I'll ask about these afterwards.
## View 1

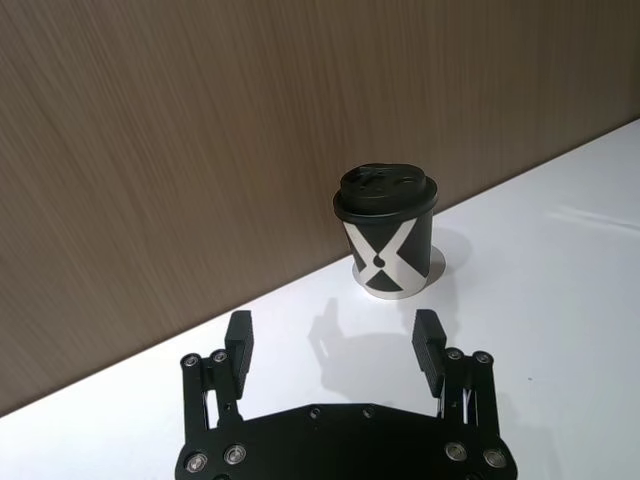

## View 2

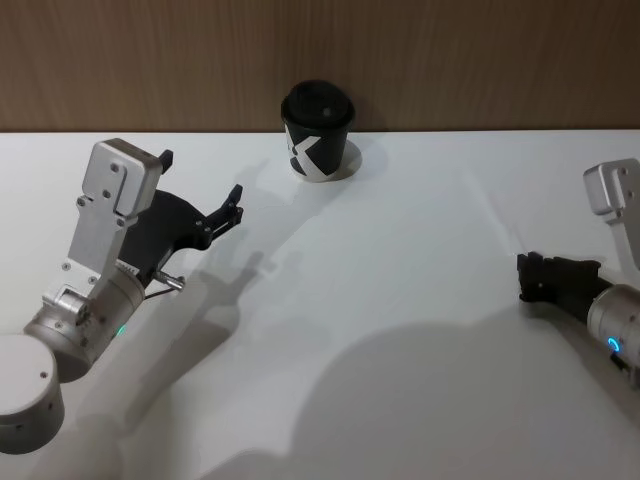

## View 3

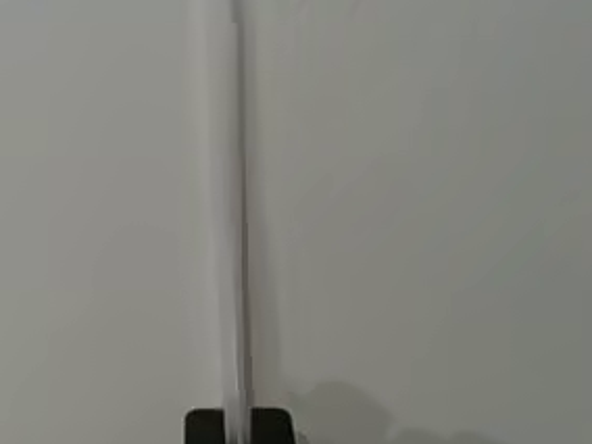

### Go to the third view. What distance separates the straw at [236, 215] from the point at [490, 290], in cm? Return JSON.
{"estimate_cm": 6.7}

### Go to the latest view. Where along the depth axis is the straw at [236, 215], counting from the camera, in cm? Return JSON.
{"estimate_cm": 21.6}

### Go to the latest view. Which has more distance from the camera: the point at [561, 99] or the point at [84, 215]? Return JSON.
{"estimate": "point at [561, 99]"}

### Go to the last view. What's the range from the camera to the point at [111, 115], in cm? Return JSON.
{"estimate_cm": 23.0}

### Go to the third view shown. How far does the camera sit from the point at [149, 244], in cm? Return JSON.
{"estimate_cm": 20.8}

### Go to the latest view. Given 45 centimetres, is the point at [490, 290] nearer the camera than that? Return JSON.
{"estimate": true}

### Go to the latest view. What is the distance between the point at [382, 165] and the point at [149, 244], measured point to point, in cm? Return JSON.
{"estimate_cm": 6.9}

